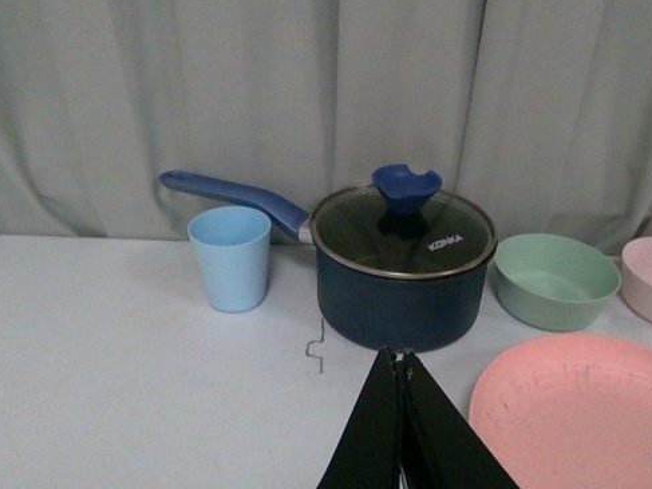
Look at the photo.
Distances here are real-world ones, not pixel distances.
The vector from the spot at pixel (338, 229) to the spot at pixel (566, 378) has a length of 0.231 meters.
Along the camera's viewing axis, the spot at pixel (550, 123) is 0.507 meters out.
Comparing how far the spot at pixel (75, 486) and the spot at pixel (338, 229) are from the camera, the nearer is the spot at pixel (75, 486).
The camera sees the spot at pixel (566, 378) at a depth of 0.438 meters.
